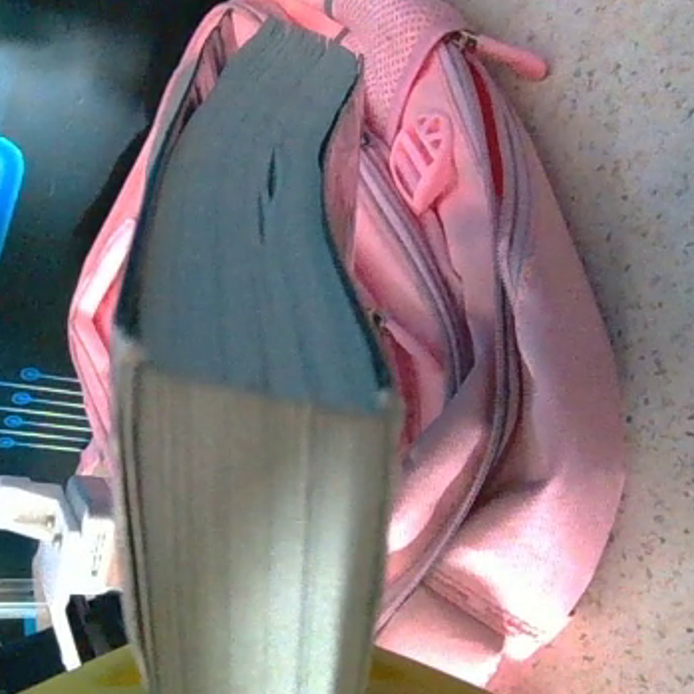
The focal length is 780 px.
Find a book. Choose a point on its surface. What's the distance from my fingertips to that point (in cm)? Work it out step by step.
Where the fingertips would meet: pixel (251, 676), depth ≈ 9.3 cm
Book: pixel (257, 414), depth ≈ 4.7 cm
Ahead = object depth − fingertip depth = 4.7 − 9.3 = -4.6 cm
Right of the fingertips ≈ 0.0 cm
Down from the fingertips ≈ -3.3 cm
Distance = √(ahead² + right² + down²) = √((-4.6)² + 0.0² + (-3.3)²) = 5.7 cm
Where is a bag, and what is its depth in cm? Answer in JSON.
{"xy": [464, 265], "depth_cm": 28.9}
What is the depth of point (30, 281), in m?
0.65
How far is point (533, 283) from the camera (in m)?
0.27
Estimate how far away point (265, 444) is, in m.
0.05
